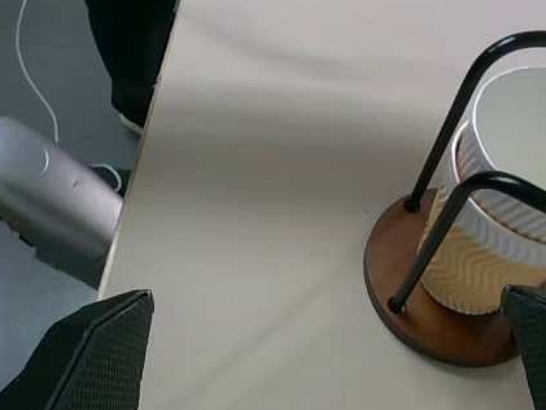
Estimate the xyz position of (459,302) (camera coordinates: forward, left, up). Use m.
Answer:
(0.253, -0.093, -0.049)

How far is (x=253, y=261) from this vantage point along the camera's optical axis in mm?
282

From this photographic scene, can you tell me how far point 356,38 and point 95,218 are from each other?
284 mm

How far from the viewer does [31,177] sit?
446 millimetres

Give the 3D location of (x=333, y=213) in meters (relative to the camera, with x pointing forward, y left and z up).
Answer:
(0.303, -0.036, -0.005)

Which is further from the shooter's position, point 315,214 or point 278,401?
point 315,214

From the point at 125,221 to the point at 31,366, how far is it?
0.229m

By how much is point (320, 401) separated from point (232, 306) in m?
0.066

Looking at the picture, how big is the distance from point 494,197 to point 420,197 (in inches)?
4.22

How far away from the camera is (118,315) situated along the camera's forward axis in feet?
0.272

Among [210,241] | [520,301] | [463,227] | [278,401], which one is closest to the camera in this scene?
[520,301]

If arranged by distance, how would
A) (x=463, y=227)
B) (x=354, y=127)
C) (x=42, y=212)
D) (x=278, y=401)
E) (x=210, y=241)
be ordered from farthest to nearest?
(x=42, y=212)
(x=354, y=127)
(x=210, y=241)
(x=278, y=401)
(x=463, y=227)

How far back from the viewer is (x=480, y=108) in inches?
7.91

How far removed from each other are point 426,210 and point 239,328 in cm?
12.6

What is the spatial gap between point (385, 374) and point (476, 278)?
0.068 metres

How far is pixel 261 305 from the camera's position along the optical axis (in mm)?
269

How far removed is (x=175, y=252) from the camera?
28.3 centimetres

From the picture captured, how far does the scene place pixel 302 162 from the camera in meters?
0.322

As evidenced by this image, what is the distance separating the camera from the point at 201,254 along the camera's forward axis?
283 millimetres

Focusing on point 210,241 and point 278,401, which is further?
point 210,241

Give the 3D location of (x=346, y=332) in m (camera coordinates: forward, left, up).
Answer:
(0.263, -0.039, -0.067)

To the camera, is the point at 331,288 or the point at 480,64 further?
the point at 331,288

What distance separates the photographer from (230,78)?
35.9 cm
